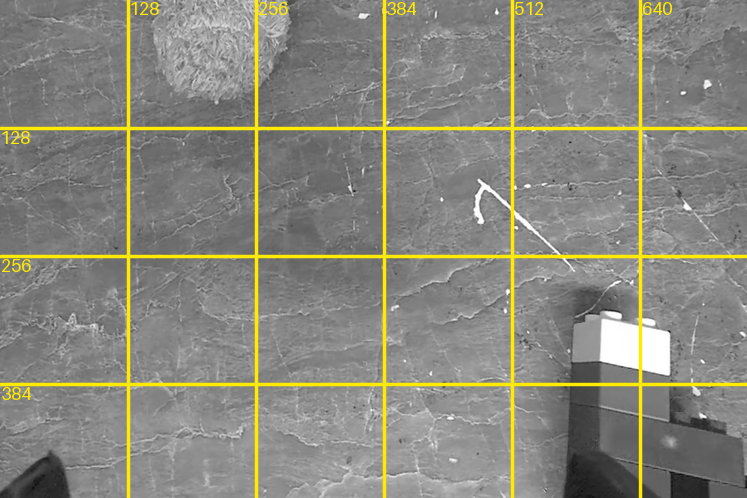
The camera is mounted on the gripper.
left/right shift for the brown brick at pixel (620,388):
Right: 5 inches
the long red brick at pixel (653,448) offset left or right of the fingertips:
Right: 6 inches
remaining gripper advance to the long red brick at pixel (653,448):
4 inches
